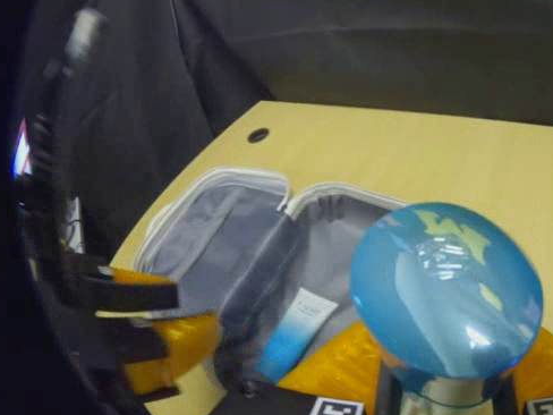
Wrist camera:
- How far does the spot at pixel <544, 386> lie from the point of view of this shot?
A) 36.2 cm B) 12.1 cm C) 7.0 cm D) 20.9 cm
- C
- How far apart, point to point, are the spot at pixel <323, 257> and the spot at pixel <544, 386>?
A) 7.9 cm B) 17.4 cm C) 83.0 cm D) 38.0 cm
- D
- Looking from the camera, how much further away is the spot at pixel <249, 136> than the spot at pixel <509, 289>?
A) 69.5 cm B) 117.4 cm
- A
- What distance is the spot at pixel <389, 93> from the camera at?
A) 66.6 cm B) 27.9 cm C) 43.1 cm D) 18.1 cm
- A
